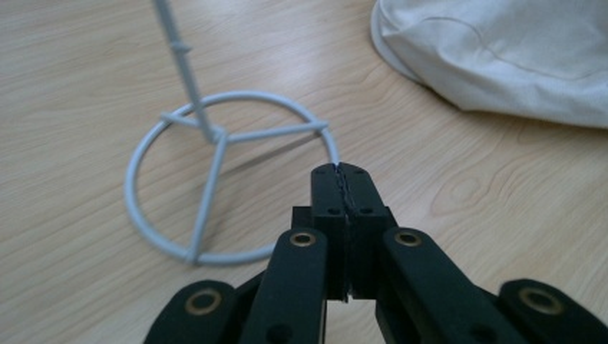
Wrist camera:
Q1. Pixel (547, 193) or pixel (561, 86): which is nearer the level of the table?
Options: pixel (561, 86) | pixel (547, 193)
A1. pixel (547, 193)

